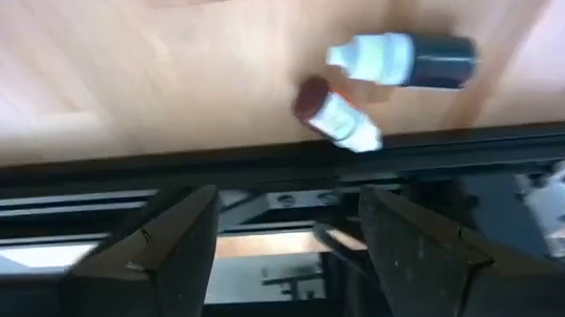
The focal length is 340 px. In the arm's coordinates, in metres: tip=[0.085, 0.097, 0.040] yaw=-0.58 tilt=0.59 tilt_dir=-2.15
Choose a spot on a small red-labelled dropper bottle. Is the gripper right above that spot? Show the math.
Small red-labelled dropper bottle: at (325, 111)
Where the gripper would land: (291, 84)
Gap right in the picture ≈ 0.012 m
Gap up in the picture ≈ -0.003 m
Picture right, in the arm's axes = (cos(yaw), sin(yaw)) = (cos(-0.58), sin(-0.58)) = (0.836, -0.548)
Picture up, in the arm's axes = (-sin(yaw), cos(yaw)) = (0.548, 0.836)
Move = gap right * picture right + gap up * picture up = 0.012 * (0.836, -0.548) + (-0.003) * (0.548, 0.836) = (0.008, -0.009) m
Goal = tip + move = (0.085, 0.097) + (0.008, -0.009) = (0.093, 0.088) m
Distance to move = sqrt(0.008^2 + (-0.009)^2) = 0.012 m
Lined up (within 0.02 m)? 0.012 < 0.02, so yes
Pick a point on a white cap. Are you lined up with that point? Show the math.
White cap: at (364, 141)
Where the gripper would land: (291, 84)
Gap right in the picture ≈ 0.034 m
Gap up in the picture ≈ -0.024 m
Picture right, in the arm's axes = (cos(yaw), sin(yaw)) = (cos(-0.58), sin(-0.58)) = (0.836, -0.548)
Picture up, in the arm's axes = (-sin(yaw), cos(yaw)) = (0.548, 0.836)
Move = gap right * picture right + gap up * picture up = 0.034 * (0.836, -0.548) + (-0.024) * (0.548, 0.836) = (0.015, -0.039) m
Goal = tip + move = (0.085, 0.097) + (0.015, -0.039) = (0.100, 0.058) m
Distance to move = sqrt(0.015^2 + (-0.039)^2) = 0.042 m
Lined up (within 0.02 m)? 0.042 >= 0.02, so no
